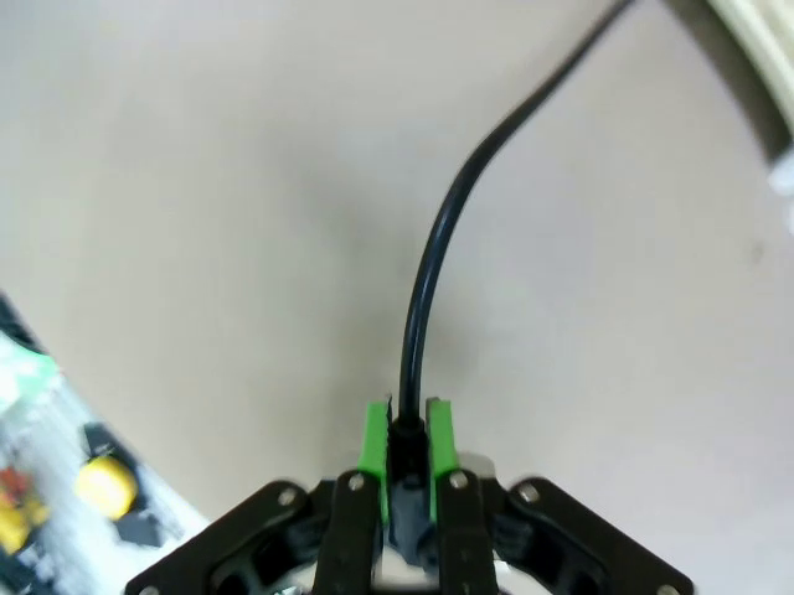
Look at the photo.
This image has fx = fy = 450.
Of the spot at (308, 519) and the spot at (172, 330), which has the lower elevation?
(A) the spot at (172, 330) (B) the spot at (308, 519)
(A) the spot at (172, 330)
